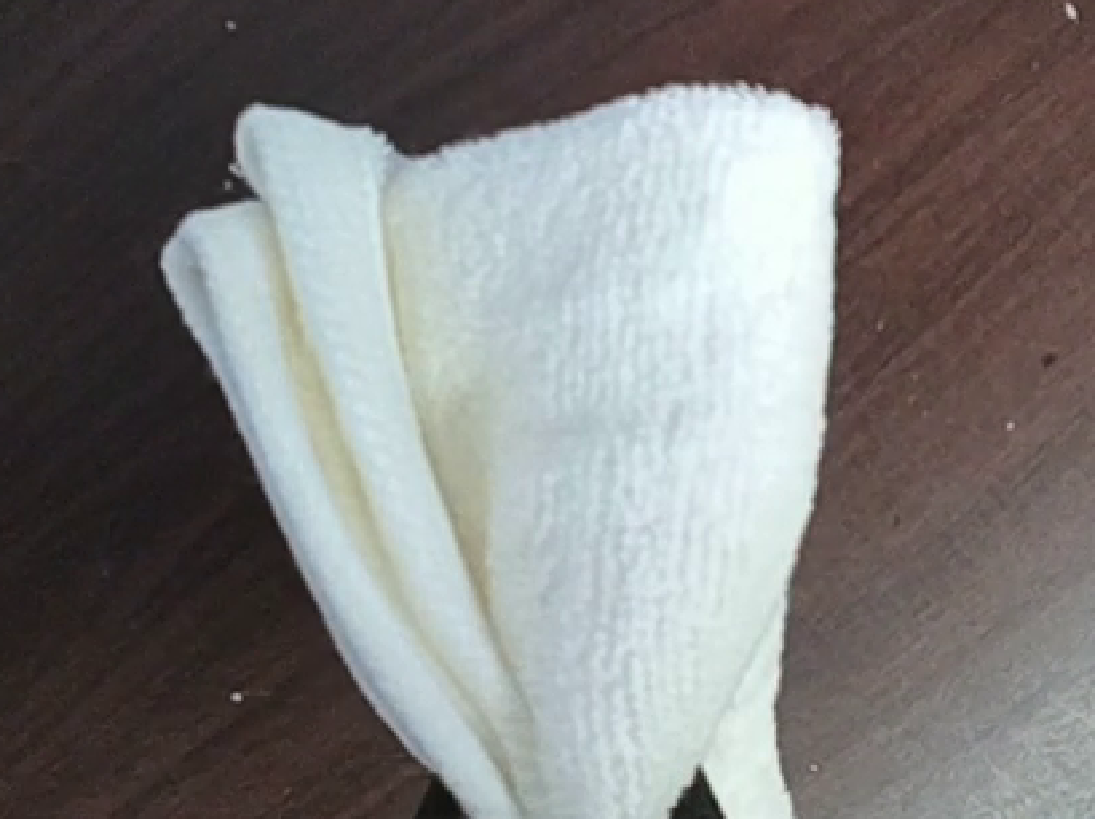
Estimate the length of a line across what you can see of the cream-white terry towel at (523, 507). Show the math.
Actual size ≈ 4.9 cm
Edge pixels: (274, 507), (809, 507)
Apparent size = 809 - 274 = 535 px
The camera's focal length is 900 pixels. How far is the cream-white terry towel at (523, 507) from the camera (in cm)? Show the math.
Distance = focal length * actual size / apparent size = 900 * 4.9 / 535 = 8.2 cm
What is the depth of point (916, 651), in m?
0.203
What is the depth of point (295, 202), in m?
0.085
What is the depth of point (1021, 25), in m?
0.238
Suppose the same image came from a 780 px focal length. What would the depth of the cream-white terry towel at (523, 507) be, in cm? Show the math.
Distance = focal length * actual size / apparent size = 780 * 4.9 / 535 = 7.1 cm
